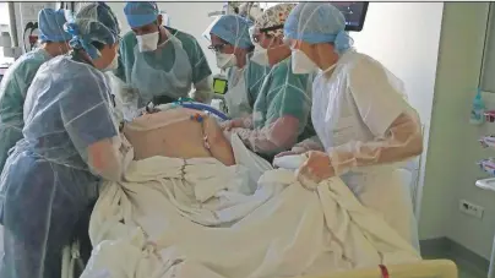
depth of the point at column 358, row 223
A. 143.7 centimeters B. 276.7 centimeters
B
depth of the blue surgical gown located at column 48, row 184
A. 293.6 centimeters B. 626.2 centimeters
A
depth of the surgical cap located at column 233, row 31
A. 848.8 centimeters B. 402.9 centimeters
B
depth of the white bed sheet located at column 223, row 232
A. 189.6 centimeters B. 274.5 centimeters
B
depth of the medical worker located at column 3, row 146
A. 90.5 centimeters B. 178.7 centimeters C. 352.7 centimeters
C
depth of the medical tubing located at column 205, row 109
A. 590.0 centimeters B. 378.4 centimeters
B
